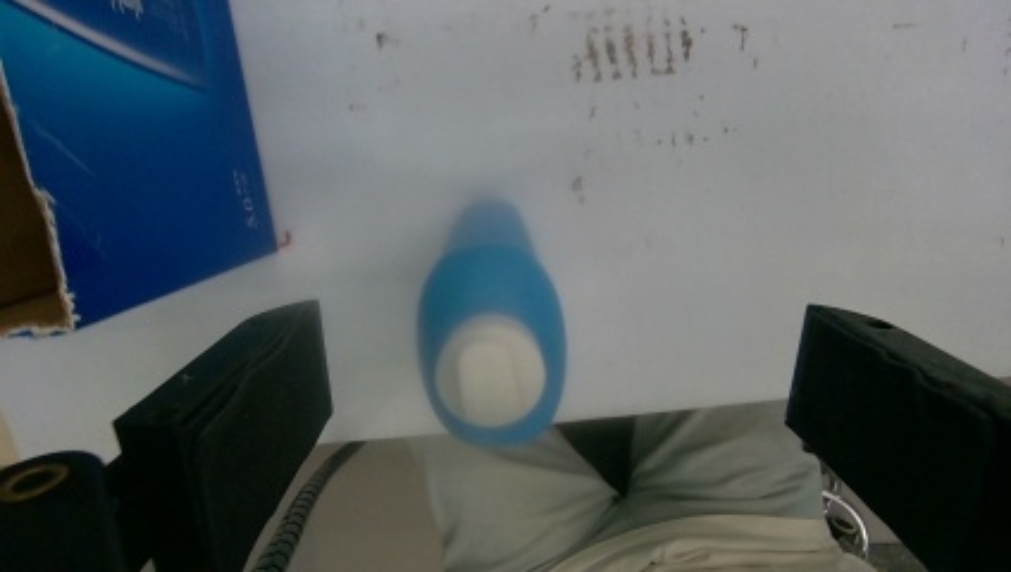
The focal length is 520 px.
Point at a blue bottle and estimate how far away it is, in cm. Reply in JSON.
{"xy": [490, 313], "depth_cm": 16.0}
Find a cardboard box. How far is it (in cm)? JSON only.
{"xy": [134, 208], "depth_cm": 20.3}
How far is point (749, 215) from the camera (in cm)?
33.3
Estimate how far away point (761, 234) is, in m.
0.337
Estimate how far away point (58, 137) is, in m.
0.171
